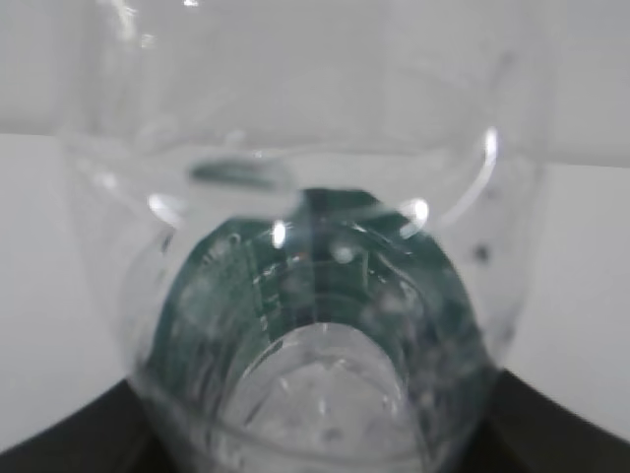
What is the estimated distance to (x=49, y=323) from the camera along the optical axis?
21.6 cm

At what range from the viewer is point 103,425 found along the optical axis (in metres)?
0.069

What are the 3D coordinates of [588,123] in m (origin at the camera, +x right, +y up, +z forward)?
(0.202, 0.071, 0.363)

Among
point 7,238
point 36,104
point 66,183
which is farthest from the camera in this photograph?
point 36,104

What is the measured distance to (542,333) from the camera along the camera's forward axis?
21.3cm

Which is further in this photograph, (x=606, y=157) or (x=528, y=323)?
(x=606, y=157)

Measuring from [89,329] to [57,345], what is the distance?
1.3 centimetres

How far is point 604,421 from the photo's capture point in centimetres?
17.8

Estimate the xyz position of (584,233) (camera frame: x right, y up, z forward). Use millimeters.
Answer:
(151, -8, 276)

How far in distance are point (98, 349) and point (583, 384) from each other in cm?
19.7

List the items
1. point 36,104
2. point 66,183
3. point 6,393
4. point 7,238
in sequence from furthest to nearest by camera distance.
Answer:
point 36,104
point 66,183
point 7,238
point 6,393

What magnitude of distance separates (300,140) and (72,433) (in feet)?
1.047

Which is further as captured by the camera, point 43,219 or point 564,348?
point 43,219

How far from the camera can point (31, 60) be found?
36.7 cm

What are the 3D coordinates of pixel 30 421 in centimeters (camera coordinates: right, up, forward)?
(-10.4, -7.3, 17.7)

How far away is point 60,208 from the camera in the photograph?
11.56 inches

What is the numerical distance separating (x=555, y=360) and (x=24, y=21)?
398 mm

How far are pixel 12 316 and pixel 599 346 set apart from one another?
25.8cm

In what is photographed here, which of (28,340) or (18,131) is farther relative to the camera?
(18,131)

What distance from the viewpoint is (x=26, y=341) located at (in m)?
0.208

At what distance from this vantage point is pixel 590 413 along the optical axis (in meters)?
0.181

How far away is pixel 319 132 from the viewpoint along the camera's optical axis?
37.1cm

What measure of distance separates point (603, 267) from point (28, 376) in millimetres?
271
